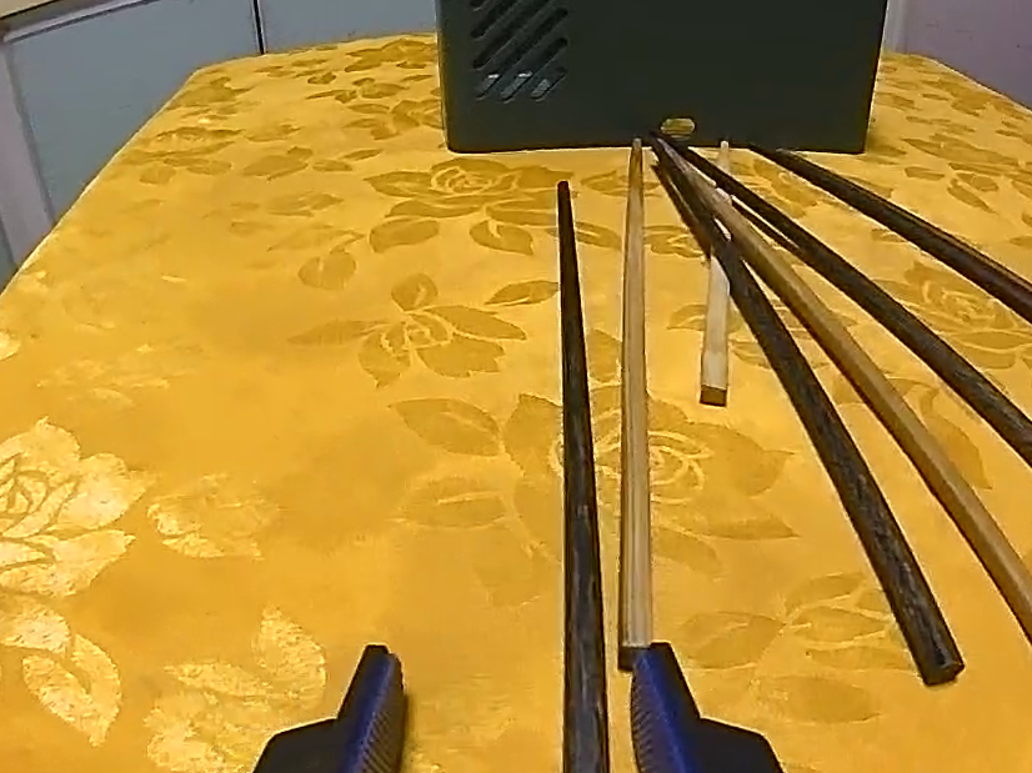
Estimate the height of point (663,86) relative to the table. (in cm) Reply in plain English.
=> Point (663,86) is 3.0 cm above the table.
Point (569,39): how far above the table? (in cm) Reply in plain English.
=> Measured up from the table, point (569,39) is at 5.1 cm.
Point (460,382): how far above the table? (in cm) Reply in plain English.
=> Measured up from the table, point (460,382) is at 0.0 cm.
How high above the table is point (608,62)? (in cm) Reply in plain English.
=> Relative to the table, the height of point (608,62) is 4.0 cm.
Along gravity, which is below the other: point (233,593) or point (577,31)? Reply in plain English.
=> Of point (233,593) and point (577,31), point (233,593) is lower.
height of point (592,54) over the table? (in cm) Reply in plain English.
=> Point (592,54) is 4.4 cm above the table.
